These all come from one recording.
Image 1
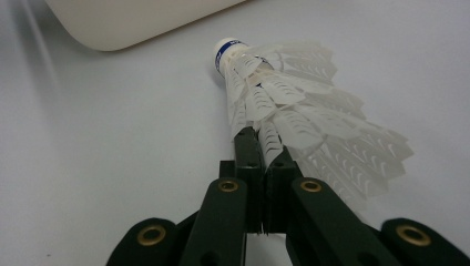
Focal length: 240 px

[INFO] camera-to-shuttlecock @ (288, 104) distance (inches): 3.8
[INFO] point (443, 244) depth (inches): 2.1
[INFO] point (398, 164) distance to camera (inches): 4.3
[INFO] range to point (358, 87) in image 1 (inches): 6.6
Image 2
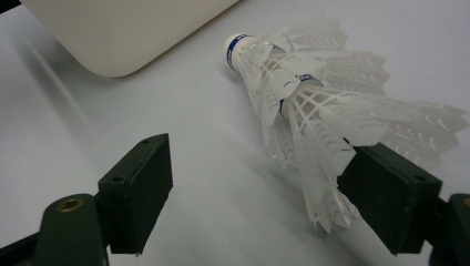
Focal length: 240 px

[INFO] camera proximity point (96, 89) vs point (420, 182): point (420, 182)
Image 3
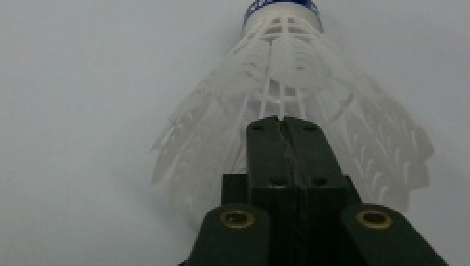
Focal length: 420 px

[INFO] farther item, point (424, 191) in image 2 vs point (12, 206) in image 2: point (12, 206) in image 2
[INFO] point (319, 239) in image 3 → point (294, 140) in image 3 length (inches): 0.9
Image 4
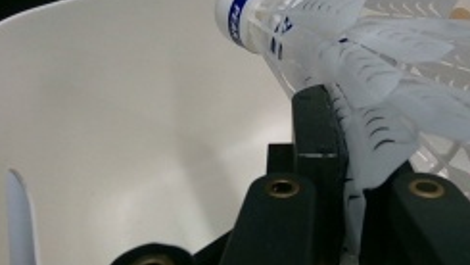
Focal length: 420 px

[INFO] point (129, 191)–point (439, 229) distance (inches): 9.8
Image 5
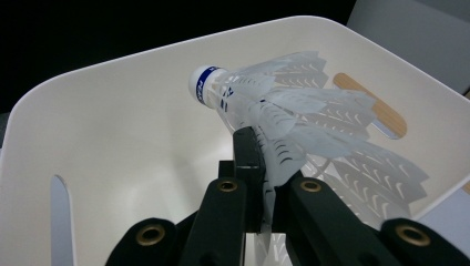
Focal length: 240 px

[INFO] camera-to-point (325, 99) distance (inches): 5.3
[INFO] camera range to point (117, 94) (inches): 7.6
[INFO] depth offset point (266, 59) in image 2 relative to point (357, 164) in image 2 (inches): 1.1
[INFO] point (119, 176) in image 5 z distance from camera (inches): 9.4
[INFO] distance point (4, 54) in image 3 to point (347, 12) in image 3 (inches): 4.9
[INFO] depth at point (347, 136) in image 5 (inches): 5.0
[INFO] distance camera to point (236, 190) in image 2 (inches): 5.1
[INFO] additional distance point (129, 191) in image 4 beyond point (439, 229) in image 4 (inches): 9.0
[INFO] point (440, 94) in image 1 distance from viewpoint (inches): 6.3
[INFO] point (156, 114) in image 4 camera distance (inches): 10.6
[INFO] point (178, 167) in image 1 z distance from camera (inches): 5.4
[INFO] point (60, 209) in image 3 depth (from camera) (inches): 4.8
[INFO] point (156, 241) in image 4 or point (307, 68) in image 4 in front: point (307, 68) in image 4
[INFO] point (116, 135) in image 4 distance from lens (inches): 10.4
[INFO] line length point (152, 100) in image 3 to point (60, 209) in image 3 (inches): 1.7
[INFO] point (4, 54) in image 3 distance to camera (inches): 5.6
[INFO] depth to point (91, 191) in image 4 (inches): 10.6
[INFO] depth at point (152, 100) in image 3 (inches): 5.4
